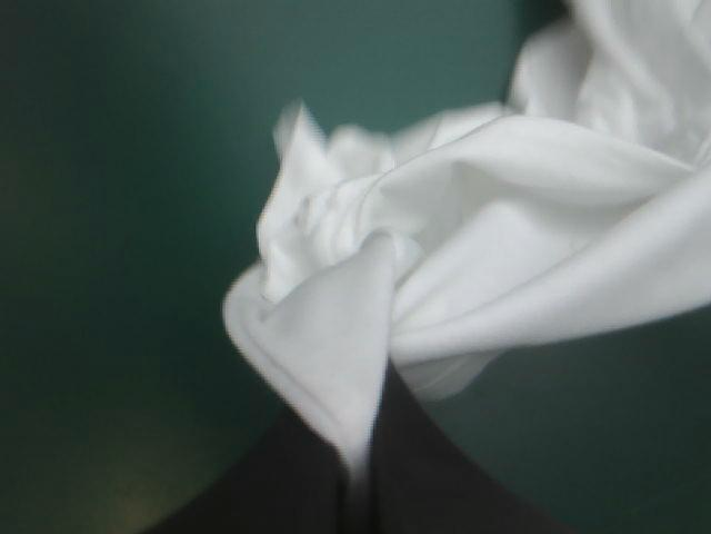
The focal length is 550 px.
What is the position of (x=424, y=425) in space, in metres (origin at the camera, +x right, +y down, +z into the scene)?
(0.011, 0.029, 0.085)

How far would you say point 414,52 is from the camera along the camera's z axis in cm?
36.9

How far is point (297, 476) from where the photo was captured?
0.070 metres

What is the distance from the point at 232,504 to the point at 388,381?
4.0 centimetres

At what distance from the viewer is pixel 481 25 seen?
0.373m

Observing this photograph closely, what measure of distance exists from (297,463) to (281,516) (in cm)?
1.3

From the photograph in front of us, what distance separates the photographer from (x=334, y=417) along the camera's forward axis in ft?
0.284

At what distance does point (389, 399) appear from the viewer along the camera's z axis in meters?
0.091

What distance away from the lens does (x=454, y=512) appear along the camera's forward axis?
0.204 feet

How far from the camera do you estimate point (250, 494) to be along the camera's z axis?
0.216 feet

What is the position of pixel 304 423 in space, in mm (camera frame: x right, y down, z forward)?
(-7, 28, 84)

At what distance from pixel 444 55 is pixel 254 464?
340 millimetres

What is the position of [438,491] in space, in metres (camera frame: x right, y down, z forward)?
(0.011, 0.030, 0.067)

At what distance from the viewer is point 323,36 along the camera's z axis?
0.372 m

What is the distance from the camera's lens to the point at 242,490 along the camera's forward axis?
0.067 meters

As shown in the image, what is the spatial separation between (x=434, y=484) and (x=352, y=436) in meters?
0.020
